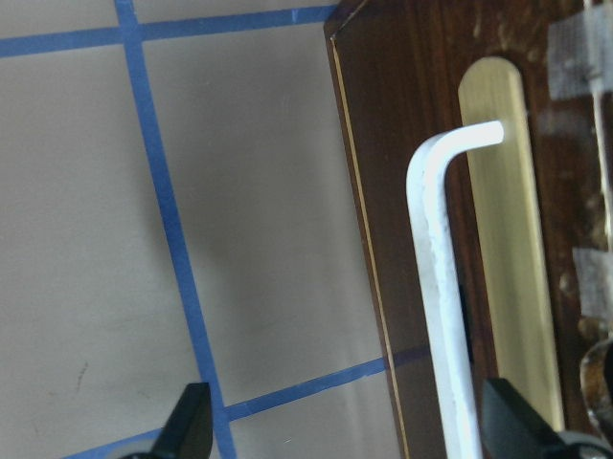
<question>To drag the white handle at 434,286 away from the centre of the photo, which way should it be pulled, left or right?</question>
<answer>Right</answer>
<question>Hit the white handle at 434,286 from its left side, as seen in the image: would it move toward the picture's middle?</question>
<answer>No</answer>
